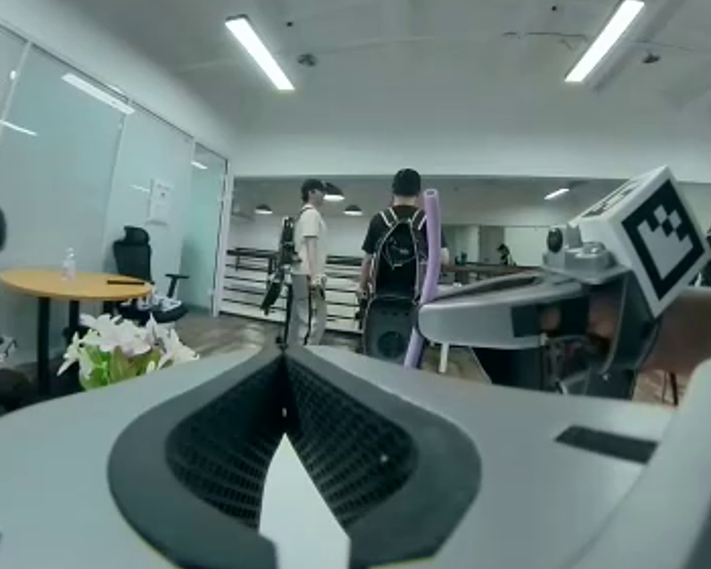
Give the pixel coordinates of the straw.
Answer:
[433, 255]

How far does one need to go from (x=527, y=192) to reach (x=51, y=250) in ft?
27.487

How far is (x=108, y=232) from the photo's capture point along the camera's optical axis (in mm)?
2100

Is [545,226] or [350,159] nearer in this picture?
[350,159]

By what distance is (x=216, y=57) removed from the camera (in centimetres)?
287.2

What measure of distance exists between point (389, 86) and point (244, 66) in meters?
2.088

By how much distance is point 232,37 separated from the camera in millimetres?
2545

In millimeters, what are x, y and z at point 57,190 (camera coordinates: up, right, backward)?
(573, -2185, -1515)

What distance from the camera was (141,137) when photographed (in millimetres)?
2217

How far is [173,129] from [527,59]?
465.6 cm

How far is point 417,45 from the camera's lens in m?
3.105

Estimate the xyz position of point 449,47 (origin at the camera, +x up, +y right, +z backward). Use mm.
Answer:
(2815, 1365, -3141)

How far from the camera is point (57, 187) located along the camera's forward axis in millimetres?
1511

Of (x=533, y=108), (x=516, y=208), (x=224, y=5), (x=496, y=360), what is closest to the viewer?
(x=496, y=360)

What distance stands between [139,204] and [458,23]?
406.7 centimetres

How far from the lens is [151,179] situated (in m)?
2.493

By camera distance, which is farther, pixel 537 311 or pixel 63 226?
pixel 63 226

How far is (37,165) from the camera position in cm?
129.3
